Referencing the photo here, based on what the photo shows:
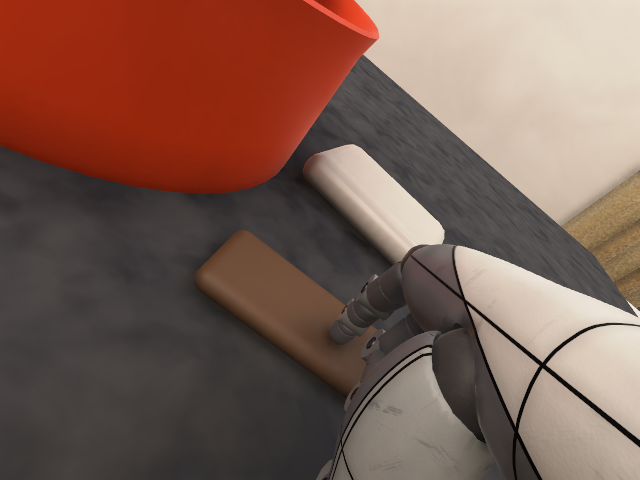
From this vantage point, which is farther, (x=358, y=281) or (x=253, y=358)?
(x=358, y=281)

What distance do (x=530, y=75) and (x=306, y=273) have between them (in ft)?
4.55

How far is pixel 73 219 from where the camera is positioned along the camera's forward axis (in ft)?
0.62

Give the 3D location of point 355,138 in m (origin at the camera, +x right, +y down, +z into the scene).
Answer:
(0.053, -0.153, 0.552)

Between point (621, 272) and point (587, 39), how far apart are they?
857 mm

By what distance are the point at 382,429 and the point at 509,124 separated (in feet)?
5.04

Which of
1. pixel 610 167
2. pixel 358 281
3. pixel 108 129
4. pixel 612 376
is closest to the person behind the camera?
pixel 612 376

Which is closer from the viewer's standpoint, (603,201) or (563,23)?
(563,23)

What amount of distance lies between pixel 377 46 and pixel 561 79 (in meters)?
0.65

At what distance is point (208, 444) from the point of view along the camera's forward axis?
0.16 metres

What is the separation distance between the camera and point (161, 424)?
0.15m

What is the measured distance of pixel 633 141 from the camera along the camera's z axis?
1.29 m

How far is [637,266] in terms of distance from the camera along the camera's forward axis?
54.55 inches

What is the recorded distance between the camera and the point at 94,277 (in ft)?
0.58

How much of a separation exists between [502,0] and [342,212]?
1.28 meters

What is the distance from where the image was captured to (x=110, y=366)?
15.5 cm

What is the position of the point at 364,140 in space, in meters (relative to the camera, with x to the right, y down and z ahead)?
(0.069, -0.155, 0.572)

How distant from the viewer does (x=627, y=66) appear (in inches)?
47.18

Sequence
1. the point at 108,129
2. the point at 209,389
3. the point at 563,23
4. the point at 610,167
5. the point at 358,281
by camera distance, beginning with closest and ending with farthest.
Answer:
the point at 209,389, the point at 108,129, the point at 358,281, the point at 563,23, the point at 610,167

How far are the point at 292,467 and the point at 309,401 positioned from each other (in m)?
0.04

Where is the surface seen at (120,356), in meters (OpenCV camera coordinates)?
(-0.087, 0.051, 0.160)

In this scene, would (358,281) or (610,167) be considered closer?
(358,281)

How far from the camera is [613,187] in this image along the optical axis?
1.37 meters
